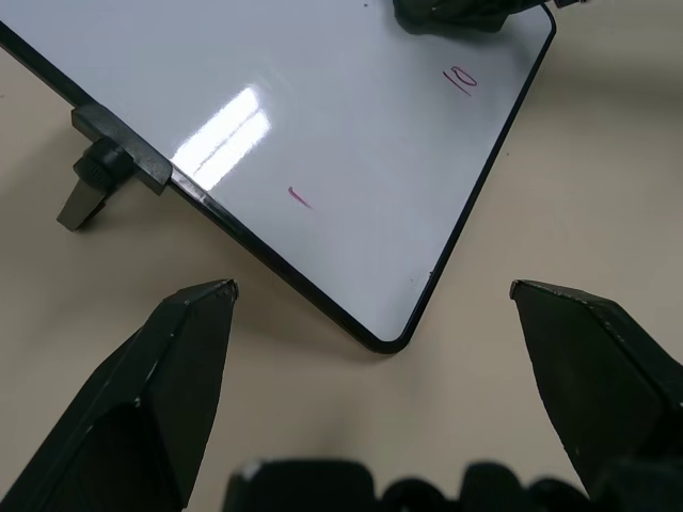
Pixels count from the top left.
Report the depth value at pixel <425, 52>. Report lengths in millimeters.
214
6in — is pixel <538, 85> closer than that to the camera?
No.
